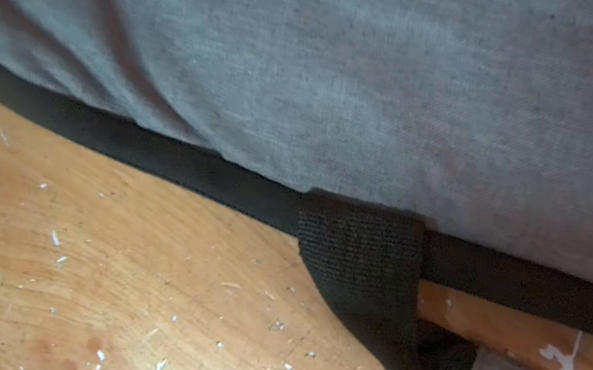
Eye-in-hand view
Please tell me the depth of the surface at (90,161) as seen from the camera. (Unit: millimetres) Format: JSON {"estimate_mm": 173}
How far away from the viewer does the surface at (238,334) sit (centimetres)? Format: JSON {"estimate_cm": 15.4}
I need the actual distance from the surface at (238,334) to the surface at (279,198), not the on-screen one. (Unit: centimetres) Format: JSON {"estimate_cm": 4.6}
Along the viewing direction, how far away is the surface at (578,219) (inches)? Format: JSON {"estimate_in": 4.8}
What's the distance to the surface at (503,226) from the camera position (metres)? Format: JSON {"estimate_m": 0.127}
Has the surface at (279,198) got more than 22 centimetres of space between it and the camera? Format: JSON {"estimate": false}
